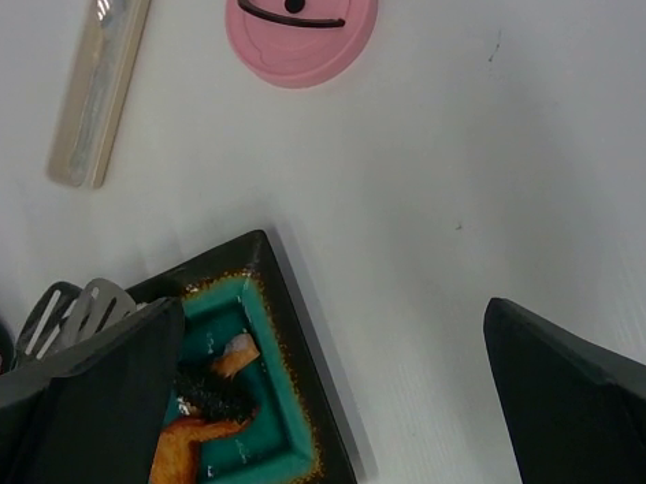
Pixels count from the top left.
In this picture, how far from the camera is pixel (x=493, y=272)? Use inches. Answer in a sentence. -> Pixel (x=493, y=272) appears at a camera distance of 14.3 inches.
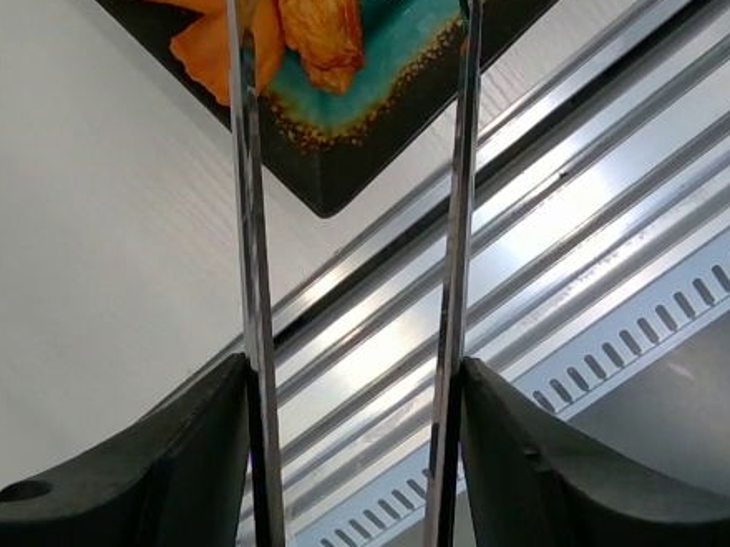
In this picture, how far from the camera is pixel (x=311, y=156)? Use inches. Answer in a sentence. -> Pixel (x=311, y=156) appears at a camera distance of 11.0 inches.
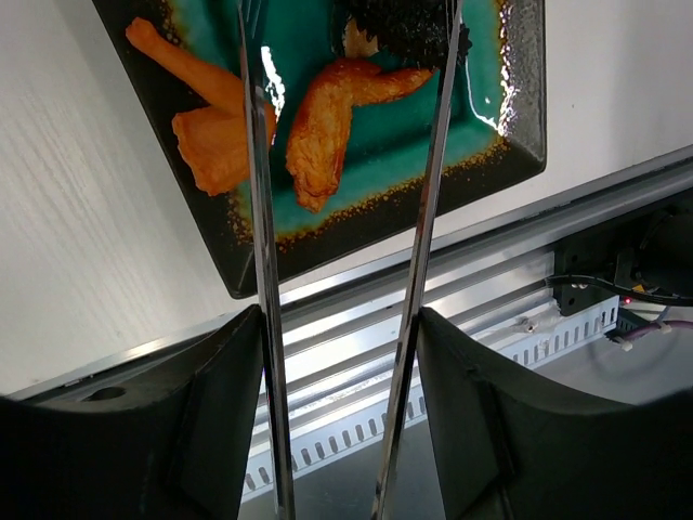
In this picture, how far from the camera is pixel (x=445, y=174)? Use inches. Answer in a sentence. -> Pixel (x=445, y=174) appears at a camera distance of 9.6 inches.
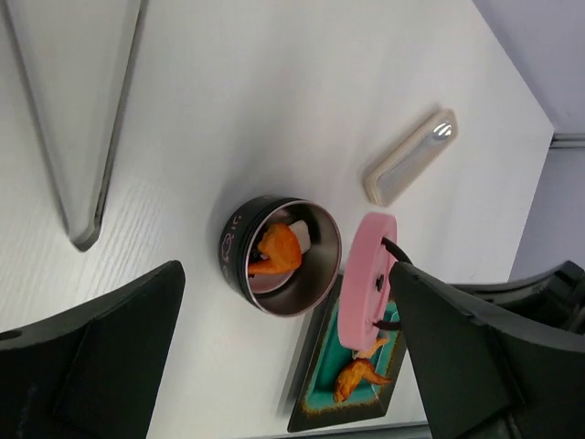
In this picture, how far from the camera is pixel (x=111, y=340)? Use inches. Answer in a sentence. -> Pixel (x=111, y=340) appears at a camera distance of 3.5 inches.
